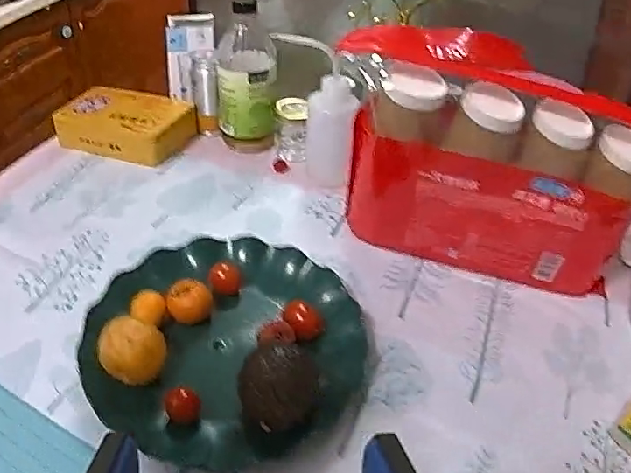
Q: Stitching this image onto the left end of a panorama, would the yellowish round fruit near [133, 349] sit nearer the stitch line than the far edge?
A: No
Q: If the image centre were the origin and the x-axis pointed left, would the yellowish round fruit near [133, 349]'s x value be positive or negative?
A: Positive
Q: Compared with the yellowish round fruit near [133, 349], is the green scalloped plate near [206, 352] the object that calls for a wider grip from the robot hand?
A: Yes
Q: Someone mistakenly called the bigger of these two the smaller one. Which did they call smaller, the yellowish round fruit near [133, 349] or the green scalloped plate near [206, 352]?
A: The green scalloped plate
